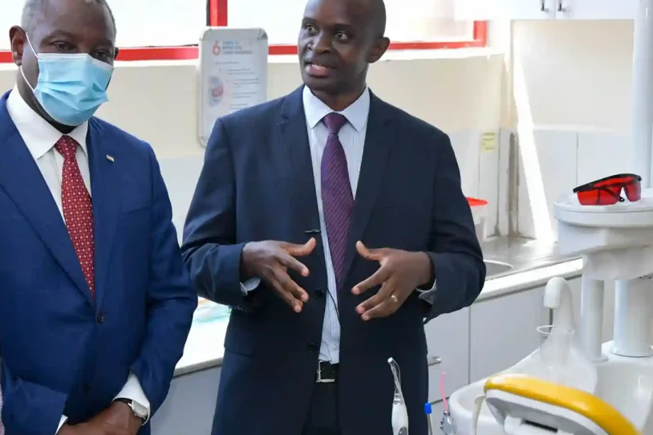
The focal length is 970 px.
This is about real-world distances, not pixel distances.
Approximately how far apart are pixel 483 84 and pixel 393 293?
2.11 m

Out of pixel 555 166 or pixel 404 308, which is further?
pixel 555 166

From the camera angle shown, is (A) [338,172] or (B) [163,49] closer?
(A) [338,172]

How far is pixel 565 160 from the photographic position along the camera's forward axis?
369 cm

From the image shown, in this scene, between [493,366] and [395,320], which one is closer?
[395,320]

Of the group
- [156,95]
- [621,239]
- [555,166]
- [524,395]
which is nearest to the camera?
[524,395]

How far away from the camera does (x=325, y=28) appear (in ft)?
6.69

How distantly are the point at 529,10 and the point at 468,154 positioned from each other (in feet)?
2.06

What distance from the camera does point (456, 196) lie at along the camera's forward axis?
6.96 feet

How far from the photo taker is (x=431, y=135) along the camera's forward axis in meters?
2.12

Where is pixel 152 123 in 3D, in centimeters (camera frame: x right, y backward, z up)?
(-50, -276, 27)

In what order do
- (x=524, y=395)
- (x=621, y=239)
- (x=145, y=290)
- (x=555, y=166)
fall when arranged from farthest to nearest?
(x=555, y=166) > (x=145, y=290) > (x=621, y=239) > (x=524, y=395)

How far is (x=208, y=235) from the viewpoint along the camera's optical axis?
2.01m

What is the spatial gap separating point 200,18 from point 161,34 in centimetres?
16

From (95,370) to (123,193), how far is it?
0.33 metres

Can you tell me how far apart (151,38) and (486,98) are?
1504 millimetres

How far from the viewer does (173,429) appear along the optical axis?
2257 mm

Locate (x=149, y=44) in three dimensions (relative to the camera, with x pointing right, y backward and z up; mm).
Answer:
(-521, -2841, 509)

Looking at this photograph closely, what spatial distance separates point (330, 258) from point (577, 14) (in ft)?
5.58

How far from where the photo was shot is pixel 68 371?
1.69 metres

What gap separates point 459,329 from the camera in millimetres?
2931

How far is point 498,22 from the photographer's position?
3.85m

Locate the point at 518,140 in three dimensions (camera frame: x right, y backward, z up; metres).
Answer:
(0.76, -3.86, 0.30)
